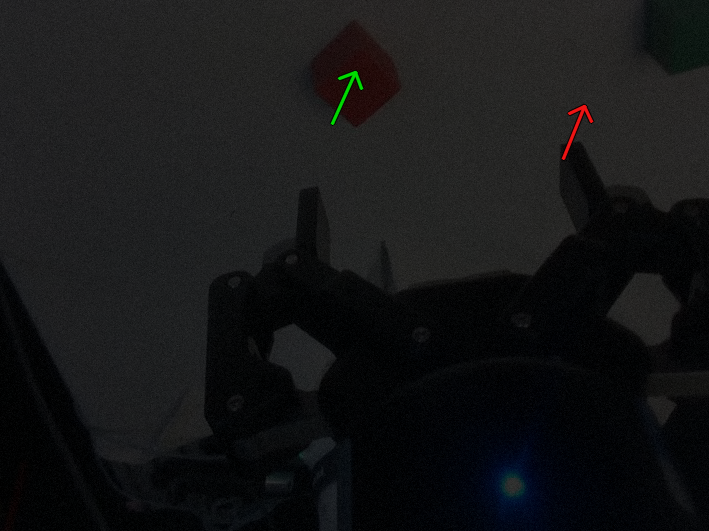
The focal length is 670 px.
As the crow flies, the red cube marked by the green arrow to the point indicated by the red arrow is 0.229 meters.
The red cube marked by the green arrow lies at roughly 0.512 meters from the camera.
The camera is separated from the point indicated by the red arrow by 0.612 meters.
